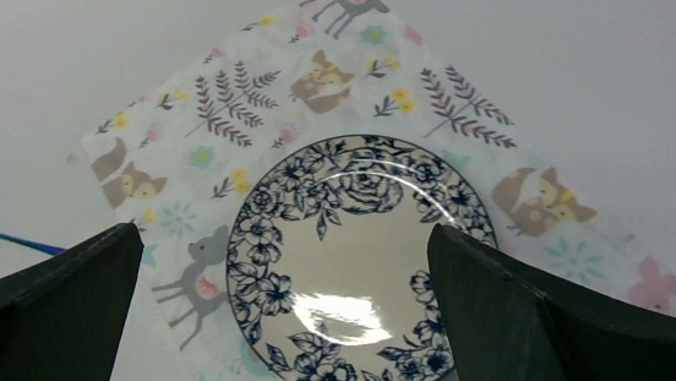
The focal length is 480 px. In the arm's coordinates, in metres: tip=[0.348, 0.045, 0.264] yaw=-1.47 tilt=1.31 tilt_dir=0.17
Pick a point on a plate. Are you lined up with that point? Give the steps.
Plate: at (332, 299)
Spot straight below the gripper: (362, 332)
Gap right in the image ≈ -0.022 m
Gap up in the image ≈ 0.025 m
Image right, in the arm's axes = (cos(yaw), sin(yaw)) = (cos(-1.47), sin(-1.47)) = (0.101, -0.995)
Image up, in the arm's axes = (-sin(yaw), cos(yaw)) = (0.995, 0.101)
Move = gap right × image right + gap up × image up = -0.022 × (0.101, -0.995) + 0.025 × (0.995, 0.101) = (0.023, 0.024) m
New position = tip + move = (0.348, 0.045) + (0.023, 0.024) = (0.371, 0.069) m
Length of the move = √(0.023² + 0.024²) = 0.033 m
Lined up (within 0.02 m)? 0.033 ≥ 0.02, so no
